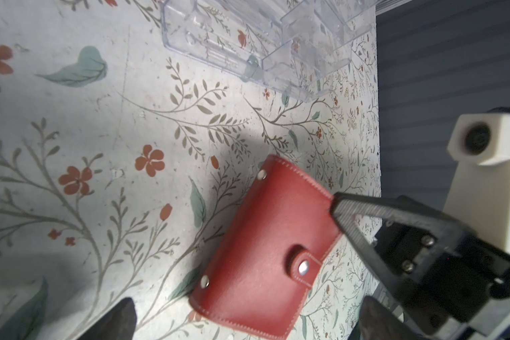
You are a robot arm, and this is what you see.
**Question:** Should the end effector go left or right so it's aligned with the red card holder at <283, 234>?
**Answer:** right

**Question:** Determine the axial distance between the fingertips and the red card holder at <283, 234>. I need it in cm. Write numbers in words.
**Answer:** five centimetres

